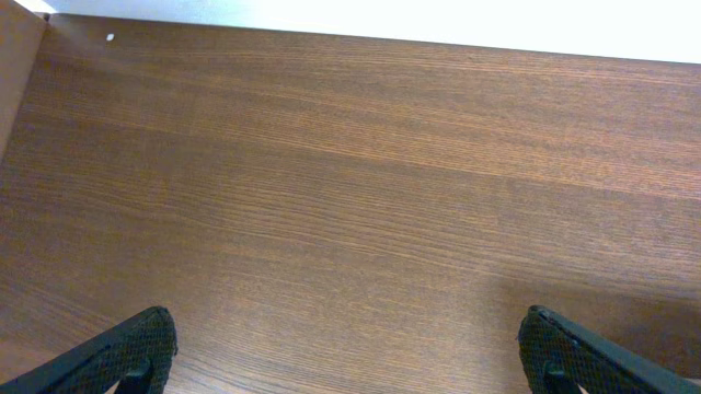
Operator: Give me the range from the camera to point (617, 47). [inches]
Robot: 14.4 inches
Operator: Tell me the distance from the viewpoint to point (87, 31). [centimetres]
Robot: 48.0 centimetres
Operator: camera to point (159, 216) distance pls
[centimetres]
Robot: 41.8 centimetres
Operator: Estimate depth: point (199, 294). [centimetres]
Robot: 39.5 centimetres
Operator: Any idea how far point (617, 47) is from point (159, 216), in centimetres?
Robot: 53.7 centimetres
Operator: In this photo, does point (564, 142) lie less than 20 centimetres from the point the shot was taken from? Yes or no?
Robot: no
